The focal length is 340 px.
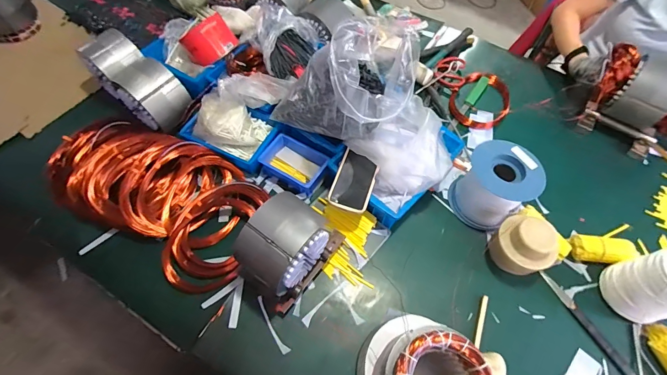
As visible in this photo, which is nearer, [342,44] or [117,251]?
[342,44]

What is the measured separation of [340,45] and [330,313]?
51.3 cm

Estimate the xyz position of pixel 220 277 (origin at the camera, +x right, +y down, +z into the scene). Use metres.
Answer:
(-0.232, 0.185, 0.706)

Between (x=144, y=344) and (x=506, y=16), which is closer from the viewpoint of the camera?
(x=144, y=344)

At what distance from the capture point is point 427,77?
1.002m

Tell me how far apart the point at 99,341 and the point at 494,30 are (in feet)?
9.307

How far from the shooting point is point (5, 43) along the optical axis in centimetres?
107.4

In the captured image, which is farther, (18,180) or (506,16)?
(506,16)

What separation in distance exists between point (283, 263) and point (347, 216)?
26.5 centimetres

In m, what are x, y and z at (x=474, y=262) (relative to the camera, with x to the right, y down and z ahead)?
(0.312, 0.166, 0.761)

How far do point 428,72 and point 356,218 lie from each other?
0.518 m

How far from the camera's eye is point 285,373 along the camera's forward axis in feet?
2.164

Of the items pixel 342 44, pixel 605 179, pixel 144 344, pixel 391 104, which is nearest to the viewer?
pixel 342 44

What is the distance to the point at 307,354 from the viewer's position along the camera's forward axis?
67.0 centimetres

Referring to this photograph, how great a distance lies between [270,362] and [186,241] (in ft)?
1.005

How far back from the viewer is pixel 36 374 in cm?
137.4

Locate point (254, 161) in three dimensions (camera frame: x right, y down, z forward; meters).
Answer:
(-0.186, -0.062, 0.811)

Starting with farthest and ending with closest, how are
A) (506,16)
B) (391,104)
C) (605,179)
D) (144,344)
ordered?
(506,16) > (144,344) > (605,179) > (391,104)

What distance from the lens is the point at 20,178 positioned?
1.074 meters

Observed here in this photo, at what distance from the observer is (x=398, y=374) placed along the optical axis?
48.3 cm

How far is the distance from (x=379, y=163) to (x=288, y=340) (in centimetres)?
40.4

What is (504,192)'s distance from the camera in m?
0.732

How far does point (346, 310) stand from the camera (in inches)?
27.72
